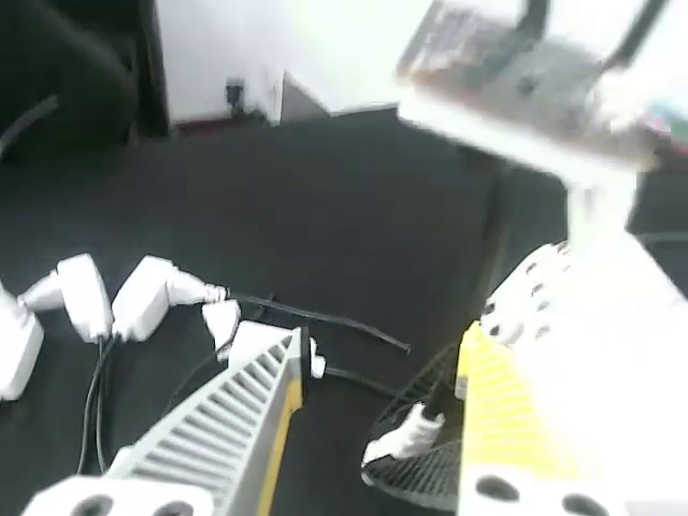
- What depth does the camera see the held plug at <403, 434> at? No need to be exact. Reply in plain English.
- 17 cm, roughly.
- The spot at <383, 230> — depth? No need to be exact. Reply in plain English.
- About 40 cm.
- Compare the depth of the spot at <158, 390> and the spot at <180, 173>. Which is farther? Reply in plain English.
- The spot at <180, 173> sits farther back.
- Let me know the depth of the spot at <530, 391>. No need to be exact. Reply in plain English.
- Estimated at 10 cm.
